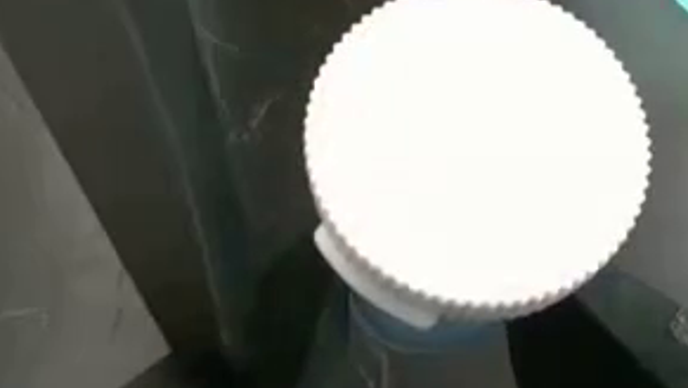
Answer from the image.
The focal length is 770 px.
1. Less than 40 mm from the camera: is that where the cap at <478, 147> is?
no
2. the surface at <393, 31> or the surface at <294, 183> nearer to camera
The surface at <393, 31> is closest.
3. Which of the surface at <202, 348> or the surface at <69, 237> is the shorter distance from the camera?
The surface at <202, 348>, by the look of it.
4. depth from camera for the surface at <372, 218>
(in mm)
The camera is 54 mm from the surface at <372, 218>.
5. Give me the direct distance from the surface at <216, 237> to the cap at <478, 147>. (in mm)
23 mm or so.
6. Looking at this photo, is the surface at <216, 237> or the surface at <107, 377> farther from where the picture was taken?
The surface at <107, 377>, by depth.
